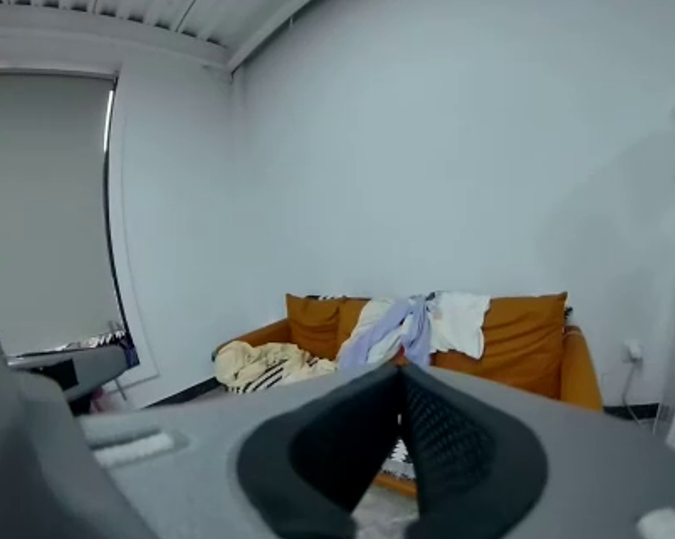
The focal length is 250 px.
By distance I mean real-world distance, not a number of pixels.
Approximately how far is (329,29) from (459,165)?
1.35 meters

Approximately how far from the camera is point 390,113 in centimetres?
113.7

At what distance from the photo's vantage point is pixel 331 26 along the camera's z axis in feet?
4.21

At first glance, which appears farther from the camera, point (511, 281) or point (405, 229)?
point (405, 229)

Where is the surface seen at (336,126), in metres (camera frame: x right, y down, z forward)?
(-0.036, -0.848, 1.396)

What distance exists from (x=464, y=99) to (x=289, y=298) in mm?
1492

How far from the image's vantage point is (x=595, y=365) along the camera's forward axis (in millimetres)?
703

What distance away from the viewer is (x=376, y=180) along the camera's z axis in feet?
4.18

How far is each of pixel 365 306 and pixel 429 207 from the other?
0.57 m

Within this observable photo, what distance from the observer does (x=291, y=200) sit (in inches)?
70.44

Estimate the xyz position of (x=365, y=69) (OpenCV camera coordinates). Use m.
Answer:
(0.102, -1.125, 1.184)

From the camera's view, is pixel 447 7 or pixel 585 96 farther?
pixel 447 7

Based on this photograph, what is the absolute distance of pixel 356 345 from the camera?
1.12 meters

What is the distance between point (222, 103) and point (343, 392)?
8.902ft

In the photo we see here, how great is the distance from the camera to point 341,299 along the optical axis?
1.37 meters

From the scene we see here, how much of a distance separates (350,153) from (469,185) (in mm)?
717

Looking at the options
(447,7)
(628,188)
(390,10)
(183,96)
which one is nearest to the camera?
(628,188)

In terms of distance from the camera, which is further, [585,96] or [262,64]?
[262,64]

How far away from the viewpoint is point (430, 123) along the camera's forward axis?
39.49 inches

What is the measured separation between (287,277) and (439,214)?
127.6cm

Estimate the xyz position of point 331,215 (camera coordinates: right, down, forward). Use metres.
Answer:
(-0.042, -0.326, 1.548)

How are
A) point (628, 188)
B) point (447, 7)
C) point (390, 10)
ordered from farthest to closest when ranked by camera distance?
point (390, 10) > point (447, 7) > point (628, 188)

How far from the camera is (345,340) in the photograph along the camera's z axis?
1.23 meters
